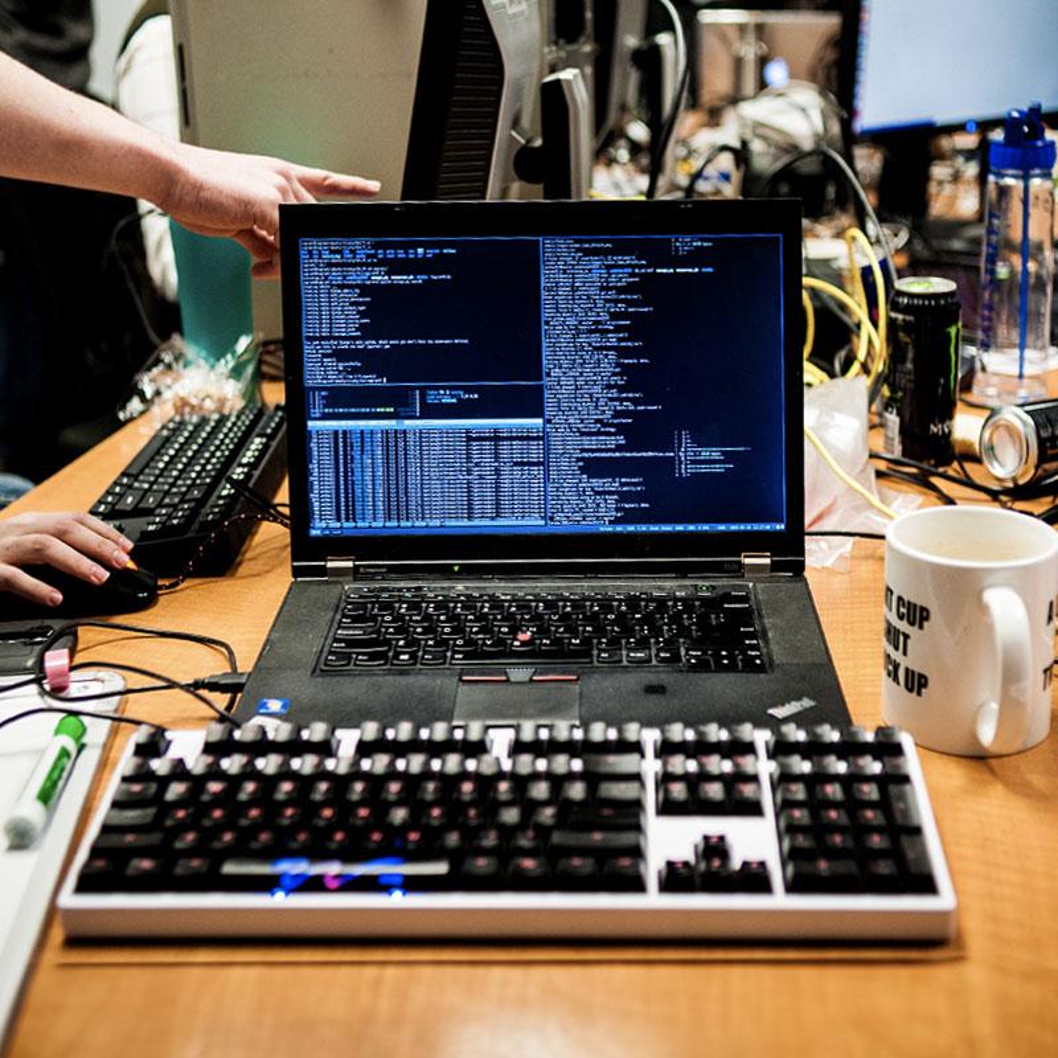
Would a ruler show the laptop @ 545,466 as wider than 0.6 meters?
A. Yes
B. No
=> B
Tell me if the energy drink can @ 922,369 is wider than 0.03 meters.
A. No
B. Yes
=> B
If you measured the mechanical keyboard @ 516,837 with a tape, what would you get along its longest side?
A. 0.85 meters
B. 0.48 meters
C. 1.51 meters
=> B
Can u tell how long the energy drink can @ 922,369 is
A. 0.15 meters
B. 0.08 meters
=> A
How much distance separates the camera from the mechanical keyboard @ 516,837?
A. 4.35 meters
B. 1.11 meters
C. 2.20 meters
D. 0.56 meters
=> B
